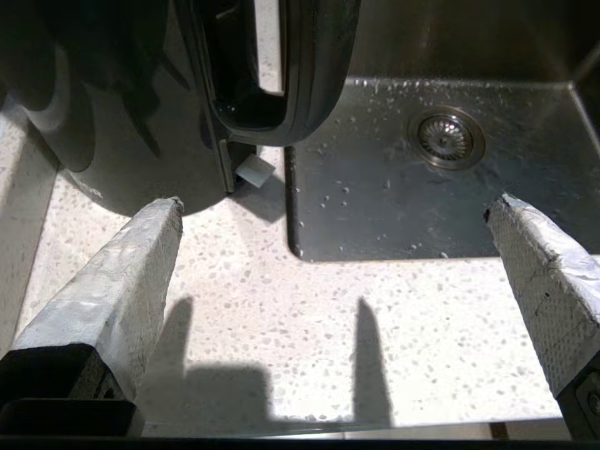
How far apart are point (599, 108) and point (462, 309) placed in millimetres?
540

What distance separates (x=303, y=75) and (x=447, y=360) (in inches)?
7.10

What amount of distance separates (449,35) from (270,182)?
421 mm

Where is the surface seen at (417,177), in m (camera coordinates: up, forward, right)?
(0.066, 0.563, 0.163)

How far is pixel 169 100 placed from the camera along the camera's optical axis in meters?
0.184

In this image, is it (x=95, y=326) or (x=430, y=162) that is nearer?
(x=95, y=326)

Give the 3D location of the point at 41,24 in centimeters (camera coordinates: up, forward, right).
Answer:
(7.1, 14.4, -9.2)

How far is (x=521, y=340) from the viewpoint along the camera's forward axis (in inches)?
9.60

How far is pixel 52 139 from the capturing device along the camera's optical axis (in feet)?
0.710

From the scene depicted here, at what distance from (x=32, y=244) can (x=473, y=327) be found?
0.904ft

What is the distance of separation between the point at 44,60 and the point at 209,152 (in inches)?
3.44

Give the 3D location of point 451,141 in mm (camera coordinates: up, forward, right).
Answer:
(122, 593, 222)

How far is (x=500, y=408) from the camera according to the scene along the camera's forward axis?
0.226m

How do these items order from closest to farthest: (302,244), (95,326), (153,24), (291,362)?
(95,326) → (153,24) → (291,362) → (302,244)

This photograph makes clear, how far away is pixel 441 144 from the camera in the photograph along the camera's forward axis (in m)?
0.589

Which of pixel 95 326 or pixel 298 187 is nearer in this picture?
pixel 95 326

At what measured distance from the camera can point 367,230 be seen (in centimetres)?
52.2

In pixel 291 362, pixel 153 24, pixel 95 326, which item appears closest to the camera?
pixel 95 326

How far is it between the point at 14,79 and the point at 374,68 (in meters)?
0.511

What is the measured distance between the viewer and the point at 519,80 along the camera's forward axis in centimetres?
63.4

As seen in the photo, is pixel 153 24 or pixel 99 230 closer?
pixel 153 24

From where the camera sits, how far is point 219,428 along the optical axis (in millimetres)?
214

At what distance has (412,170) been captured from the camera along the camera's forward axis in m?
0.566
